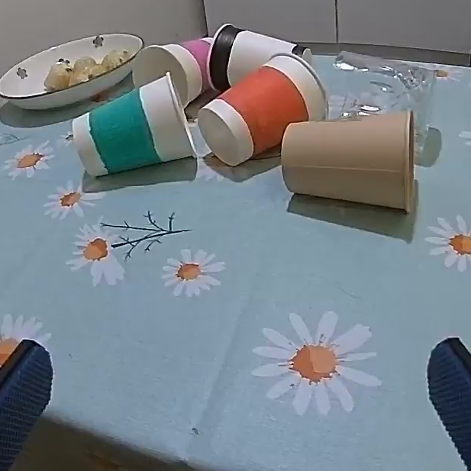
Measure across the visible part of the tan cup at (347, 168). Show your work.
Actual span ≈ 5.3 cm
Edge pixels: (346, 120), (348, 200)
Span in pixels = √((348 - 346)² + (200 - 120)²) = 80 px
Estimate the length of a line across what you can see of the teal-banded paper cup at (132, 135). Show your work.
Actual span ≈ 6.0 cm
Edge pixels: (116, 98), (145, 164)
Span in pixels = √((145 - 116)² + (164 - 98)²) = 72 px
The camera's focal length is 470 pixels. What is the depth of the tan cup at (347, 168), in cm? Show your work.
Distance from the camera = focal length · actual span / span in pixels = 470 · 5.3 / 80 = 31.1 cm
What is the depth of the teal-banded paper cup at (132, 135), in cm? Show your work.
Distance from the camera = focal length · actual span / span in pixels = 470 · 6.0 / 72 = 39.2 cm
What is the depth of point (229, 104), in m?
0.357
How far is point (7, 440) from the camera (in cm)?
8.4
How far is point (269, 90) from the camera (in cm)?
36.4
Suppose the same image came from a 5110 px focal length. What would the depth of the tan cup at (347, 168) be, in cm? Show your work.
Distance from the camera = focal length · actual span / span in pixels = 5110 · 5.3 / 80 = 338.5 cm
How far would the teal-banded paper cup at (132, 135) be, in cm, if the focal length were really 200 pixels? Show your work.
Distance from the camera = focal length · actual span / span in pixels = 200 · 6.0 / 72 = 16.7 cm
